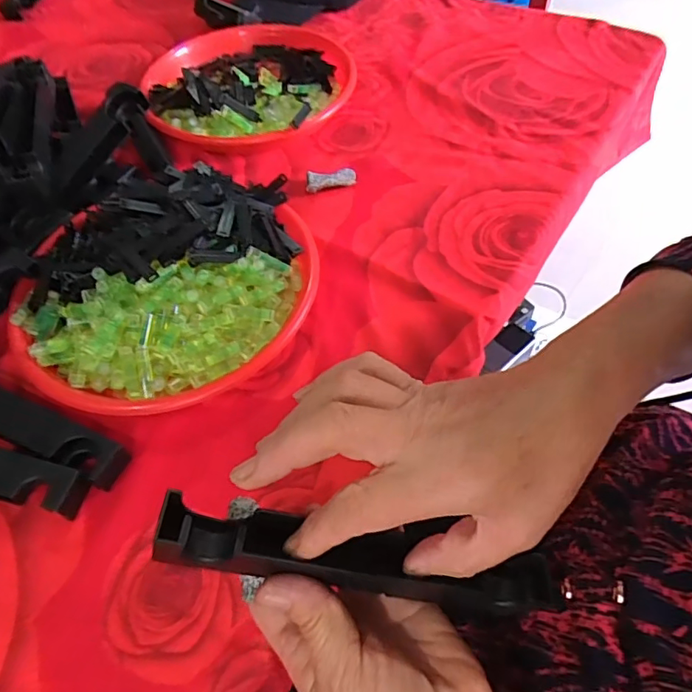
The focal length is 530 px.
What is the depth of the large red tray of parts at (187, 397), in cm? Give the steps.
Edge pixels: (13, 362), (319, 272)
Actual size ≈ 26.2 cm
Size in pixels = sqrt((319 - 13)^2 + (362 - 272)^2) = 319 px
Distance = focal length * actual size / size in pixels = 530 * 26.2 / 319 = 43.5 cm
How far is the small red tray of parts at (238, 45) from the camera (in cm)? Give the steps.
Edge pixels: (146, 115), (357, 73)
Actual size ≈ 25.1 cm
Size in pixels = sqrt((357 - 146)^2 + (115 - 73)^2) = 215 px
Distance = focal length * actual size / size in pixels = 530 * 25.1 / 215 = 61.9 cm
